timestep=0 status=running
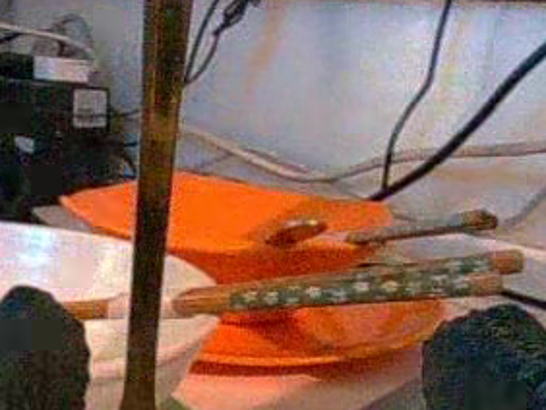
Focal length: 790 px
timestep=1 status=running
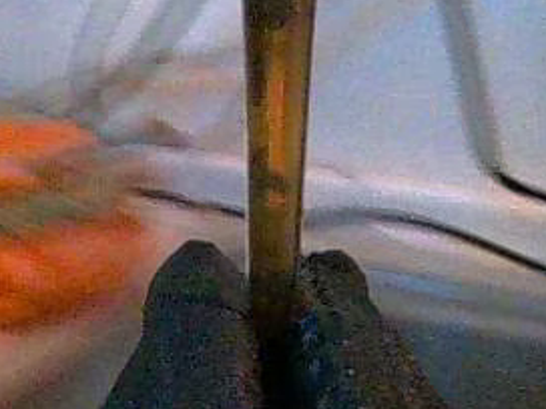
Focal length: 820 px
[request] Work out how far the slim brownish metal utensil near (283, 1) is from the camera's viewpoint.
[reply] about 0.076 m
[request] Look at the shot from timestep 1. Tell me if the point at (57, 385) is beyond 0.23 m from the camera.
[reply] yep
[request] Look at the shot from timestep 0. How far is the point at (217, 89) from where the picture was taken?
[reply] about 0.685 m
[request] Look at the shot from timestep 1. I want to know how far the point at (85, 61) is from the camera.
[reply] about 0.536 m
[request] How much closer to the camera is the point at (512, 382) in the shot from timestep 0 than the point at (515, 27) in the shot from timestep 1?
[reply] 0.372 m
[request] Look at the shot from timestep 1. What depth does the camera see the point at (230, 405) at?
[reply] about 0.067 m
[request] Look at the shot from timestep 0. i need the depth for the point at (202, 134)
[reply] about 0.685 m
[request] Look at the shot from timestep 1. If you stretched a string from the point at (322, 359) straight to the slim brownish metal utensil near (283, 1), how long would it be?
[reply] about 0.034 m
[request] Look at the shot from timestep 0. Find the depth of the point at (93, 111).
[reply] about 0.700 m
